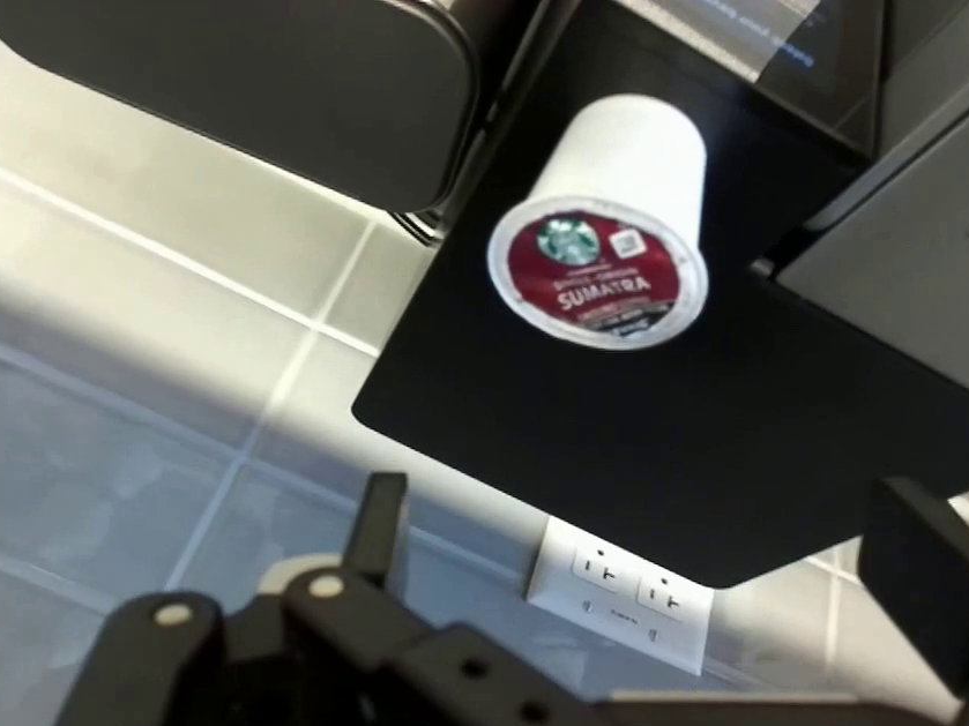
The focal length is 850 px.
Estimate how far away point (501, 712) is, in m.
0.08
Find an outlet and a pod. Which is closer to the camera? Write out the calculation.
Outlet: pixel (623, 596), depth ≈ 53.1 cm
Pod: pixel (611, 219), depth ≈ 18.3 cm
Comparison: 18.3 < 53.1
Closer to the camera: pod
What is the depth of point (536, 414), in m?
0.33
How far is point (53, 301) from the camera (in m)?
0.49
